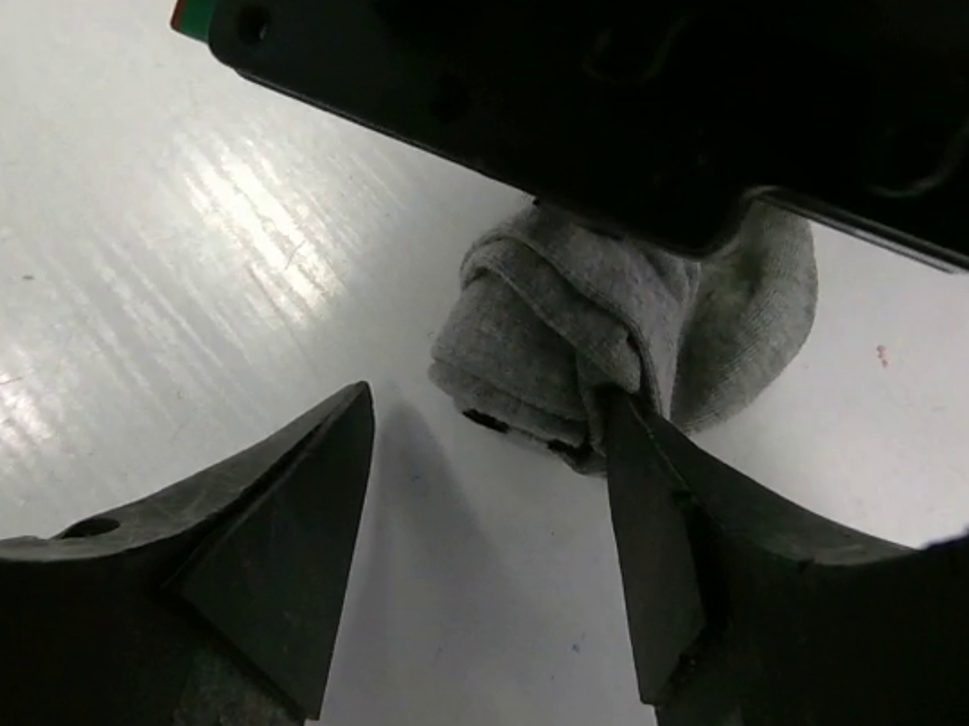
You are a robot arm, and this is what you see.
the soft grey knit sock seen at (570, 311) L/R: Right.
